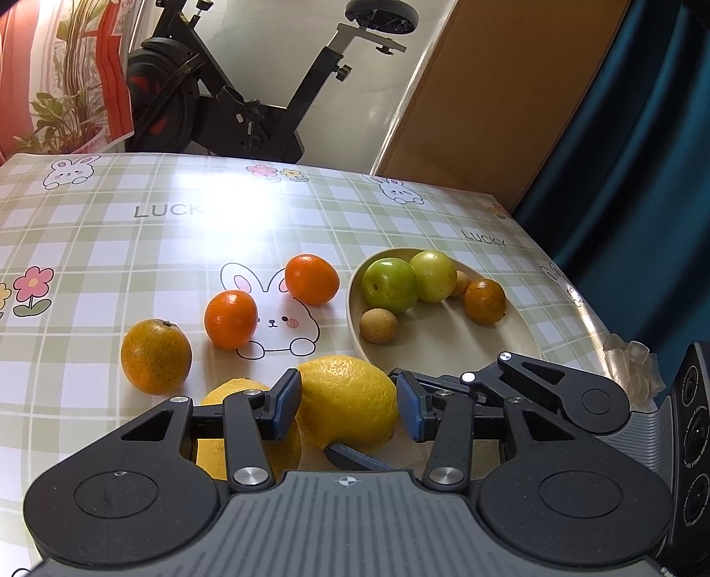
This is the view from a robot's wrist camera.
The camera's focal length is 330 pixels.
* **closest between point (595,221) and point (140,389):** point (140,389)
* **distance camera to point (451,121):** 22.3 inches
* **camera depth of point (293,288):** 9.8 inches
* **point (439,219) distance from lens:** 18.0 inches
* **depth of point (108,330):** 7.3 inches
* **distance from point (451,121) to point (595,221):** 13.8 inches
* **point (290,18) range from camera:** 34.4 inches
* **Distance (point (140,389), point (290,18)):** 51.2 inches
